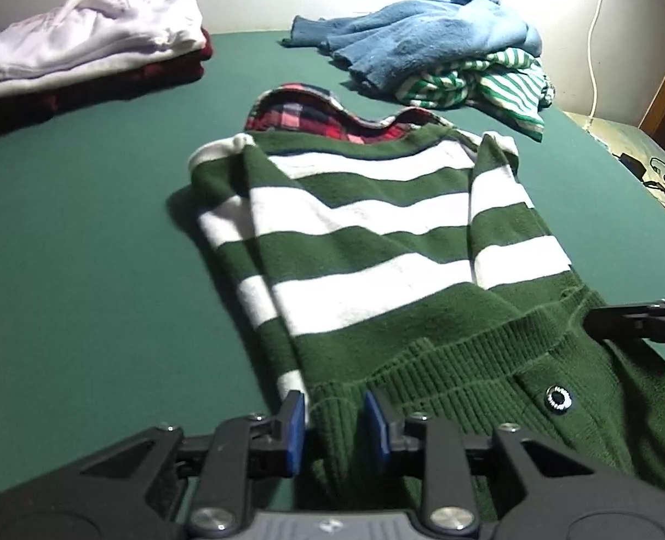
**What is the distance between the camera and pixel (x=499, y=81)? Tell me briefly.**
42.2 cm or so.

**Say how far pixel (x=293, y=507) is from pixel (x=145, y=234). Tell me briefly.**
Roughly 18.1 cm.

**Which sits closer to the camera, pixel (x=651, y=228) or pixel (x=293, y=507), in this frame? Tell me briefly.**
Pixel (x=293, y=507), by the look of it.

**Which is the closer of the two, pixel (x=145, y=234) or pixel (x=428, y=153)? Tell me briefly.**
That would be pixel (x=145, y=234).

